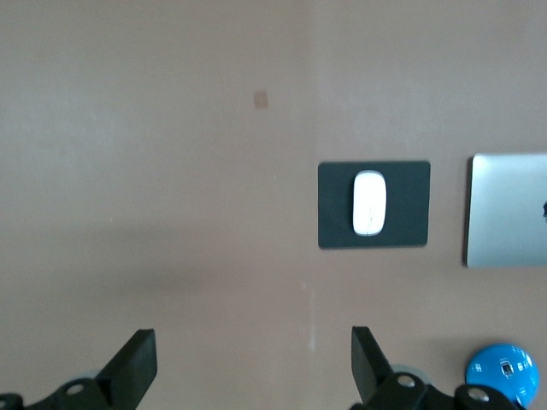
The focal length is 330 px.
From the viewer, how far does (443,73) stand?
1.882ft

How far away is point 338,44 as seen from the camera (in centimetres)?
56.1

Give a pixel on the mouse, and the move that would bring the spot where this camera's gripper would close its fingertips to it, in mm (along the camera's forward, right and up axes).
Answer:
(369, 203), offset (440, 181, 71)

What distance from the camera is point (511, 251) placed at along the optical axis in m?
0.625

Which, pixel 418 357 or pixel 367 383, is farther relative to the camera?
pixel 418 357

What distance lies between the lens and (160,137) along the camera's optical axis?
0.580 m

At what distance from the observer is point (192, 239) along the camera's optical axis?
2.004ft

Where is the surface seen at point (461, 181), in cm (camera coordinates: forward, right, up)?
(60.5, 34.0, 5.0)

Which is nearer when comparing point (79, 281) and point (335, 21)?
point (335, 21)

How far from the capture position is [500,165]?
1.957ft

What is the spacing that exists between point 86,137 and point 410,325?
698 mm

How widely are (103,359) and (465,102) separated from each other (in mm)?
831

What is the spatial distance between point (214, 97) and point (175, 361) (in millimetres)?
509

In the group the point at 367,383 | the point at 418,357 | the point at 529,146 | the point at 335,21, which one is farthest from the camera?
the point at 418,357

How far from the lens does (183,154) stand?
586mm

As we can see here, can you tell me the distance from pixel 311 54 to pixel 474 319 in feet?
1.945

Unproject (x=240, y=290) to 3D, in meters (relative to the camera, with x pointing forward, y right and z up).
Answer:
(0.629, -0.068, -0.156)

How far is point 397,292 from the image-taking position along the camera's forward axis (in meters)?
0.638
